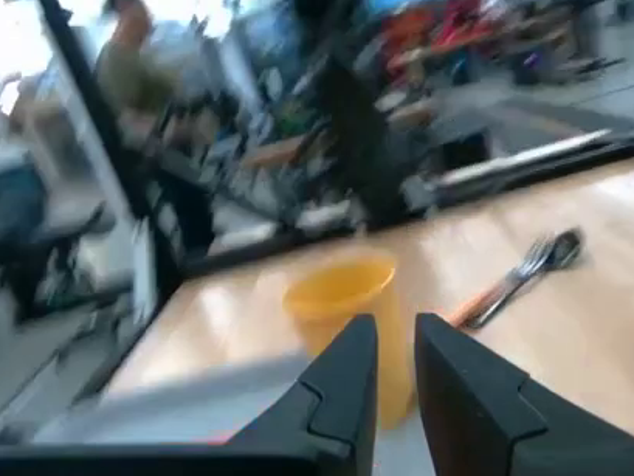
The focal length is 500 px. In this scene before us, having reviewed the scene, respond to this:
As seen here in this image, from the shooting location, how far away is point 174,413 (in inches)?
18.58

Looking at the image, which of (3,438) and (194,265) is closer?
(3,438)

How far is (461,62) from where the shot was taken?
534.1 cm

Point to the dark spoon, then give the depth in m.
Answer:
(566, 248), 0.495 m

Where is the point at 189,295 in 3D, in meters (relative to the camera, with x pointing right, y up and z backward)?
(-0.190, -0.087, -0.773)

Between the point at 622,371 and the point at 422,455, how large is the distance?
15.5 cm

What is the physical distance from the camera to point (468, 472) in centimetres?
7.0

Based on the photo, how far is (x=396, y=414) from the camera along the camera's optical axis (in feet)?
1.163

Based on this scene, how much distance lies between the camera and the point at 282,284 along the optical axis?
0.689 meters

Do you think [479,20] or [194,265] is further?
[479,20]

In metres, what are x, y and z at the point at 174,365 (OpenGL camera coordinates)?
(-0.159, -0.144, -0.573)

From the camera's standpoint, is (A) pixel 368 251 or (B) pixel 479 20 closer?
(A) pixel 368 251

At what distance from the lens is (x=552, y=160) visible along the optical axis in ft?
2.503

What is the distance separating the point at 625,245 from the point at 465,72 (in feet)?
17.681

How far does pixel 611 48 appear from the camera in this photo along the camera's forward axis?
563.5 cm

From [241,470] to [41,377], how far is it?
11.379ft

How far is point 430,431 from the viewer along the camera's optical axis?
0.090m

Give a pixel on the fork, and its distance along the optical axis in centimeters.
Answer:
(506, 293), 47.3 centimeters

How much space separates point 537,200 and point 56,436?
621 millimetres
